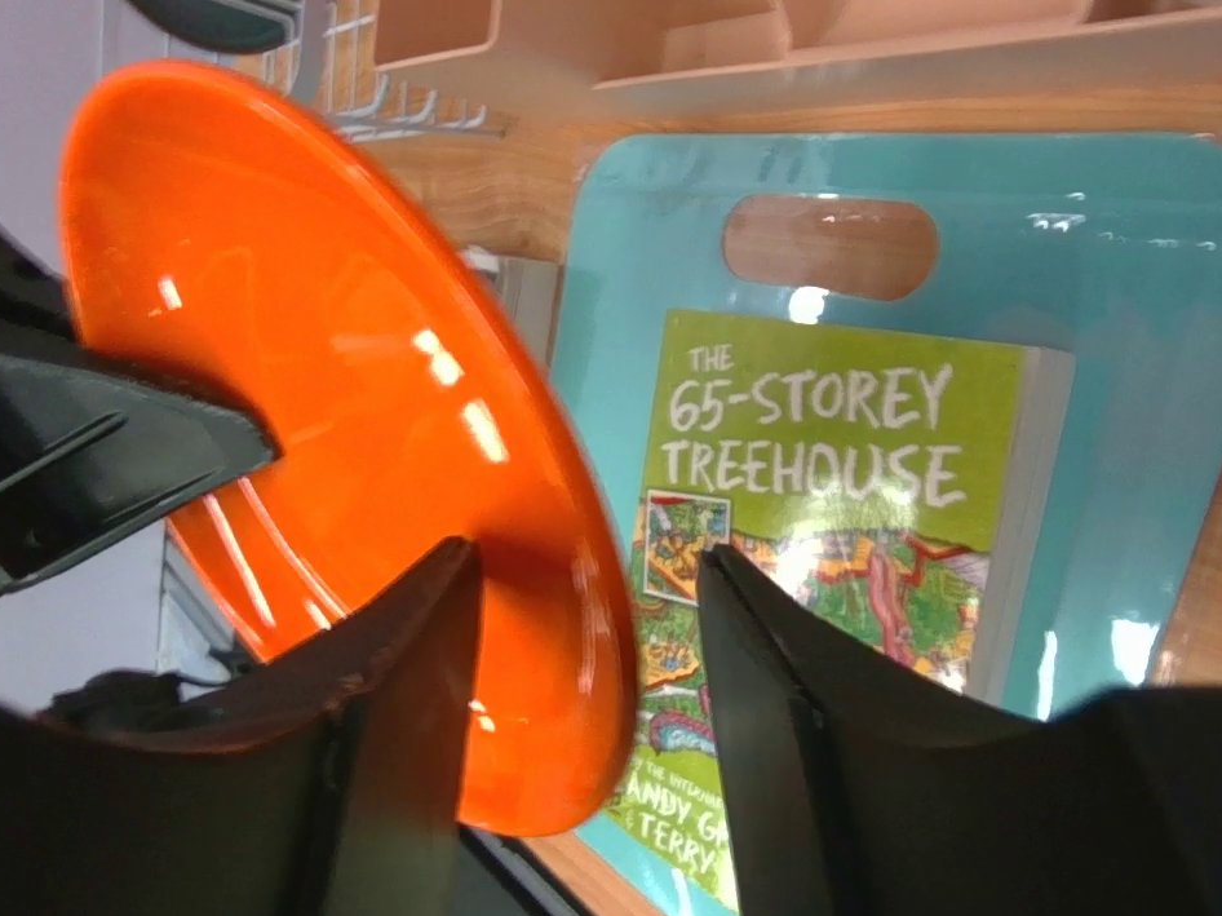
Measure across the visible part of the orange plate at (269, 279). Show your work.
True size: about 14.0 cm
Opposite edges: (117, 72), (585, 817)
Size in the image = sqrt((585 - 117)^2 + (817 - 72)^2) = 880 px
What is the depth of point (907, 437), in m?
0.23
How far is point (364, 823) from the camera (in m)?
0.08
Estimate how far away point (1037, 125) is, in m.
0.23
